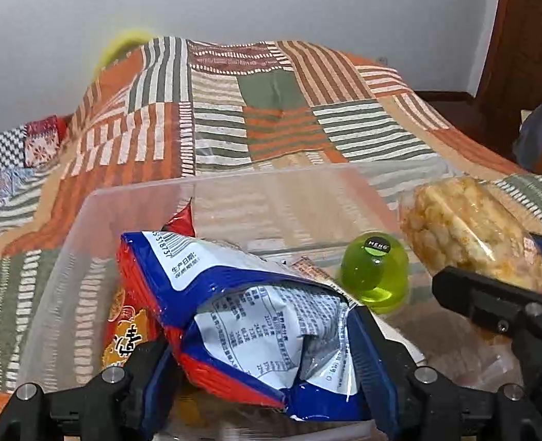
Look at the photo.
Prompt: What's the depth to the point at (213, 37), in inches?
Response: 48.2 in

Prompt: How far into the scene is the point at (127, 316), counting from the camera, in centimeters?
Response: 14.4 cm

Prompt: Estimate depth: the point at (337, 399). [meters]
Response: 0.094 m

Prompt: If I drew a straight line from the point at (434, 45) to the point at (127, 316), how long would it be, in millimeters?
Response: 2089 mm

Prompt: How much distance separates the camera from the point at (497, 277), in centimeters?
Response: 9.7 cm

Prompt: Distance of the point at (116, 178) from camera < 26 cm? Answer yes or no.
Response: no

